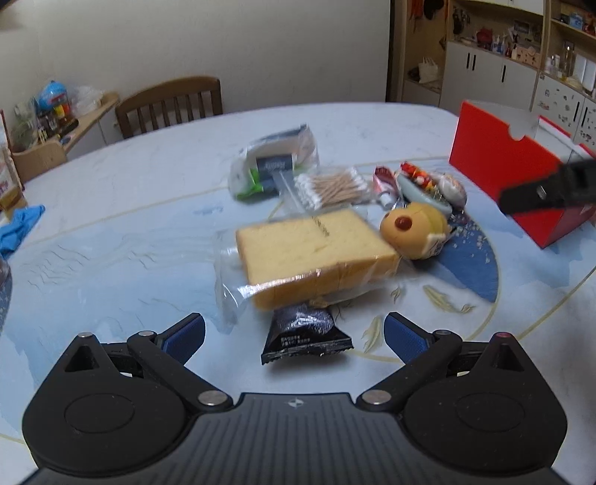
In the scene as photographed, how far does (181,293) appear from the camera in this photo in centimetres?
22.8

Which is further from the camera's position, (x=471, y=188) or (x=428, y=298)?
(x=471, y=188)

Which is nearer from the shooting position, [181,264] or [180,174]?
[181,264]

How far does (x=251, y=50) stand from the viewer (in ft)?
3.154

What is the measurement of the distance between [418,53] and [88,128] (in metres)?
3.125

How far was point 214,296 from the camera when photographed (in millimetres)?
225

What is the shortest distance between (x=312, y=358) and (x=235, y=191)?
0.672 feet

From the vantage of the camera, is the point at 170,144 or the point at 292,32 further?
the point at 292,32

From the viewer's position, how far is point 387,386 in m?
0.064

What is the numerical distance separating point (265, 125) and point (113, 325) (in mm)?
428

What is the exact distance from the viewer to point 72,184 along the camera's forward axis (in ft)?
1.324

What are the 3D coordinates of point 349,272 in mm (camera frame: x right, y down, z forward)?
(35, 15, 180)

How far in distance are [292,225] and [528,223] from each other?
30.1 cm

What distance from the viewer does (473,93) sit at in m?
1.744

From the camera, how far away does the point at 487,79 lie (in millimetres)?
1531

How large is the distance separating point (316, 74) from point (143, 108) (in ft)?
2.575

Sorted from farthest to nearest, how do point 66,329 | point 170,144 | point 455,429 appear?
point 170,144, point 66,329, point 455,429

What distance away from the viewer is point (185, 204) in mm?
320

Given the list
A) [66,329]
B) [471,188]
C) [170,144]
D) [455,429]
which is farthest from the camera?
[170,144]

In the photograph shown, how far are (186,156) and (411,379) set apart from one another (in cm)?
45.1

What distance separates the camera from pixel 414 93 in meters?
2.504

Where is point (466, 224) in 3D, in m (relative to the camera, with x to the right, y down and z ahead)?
(0.200, -0.029, 0.280)

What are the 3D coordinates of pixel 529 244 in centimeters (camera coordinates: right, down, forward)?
(28.8, -0.6, 25.2)
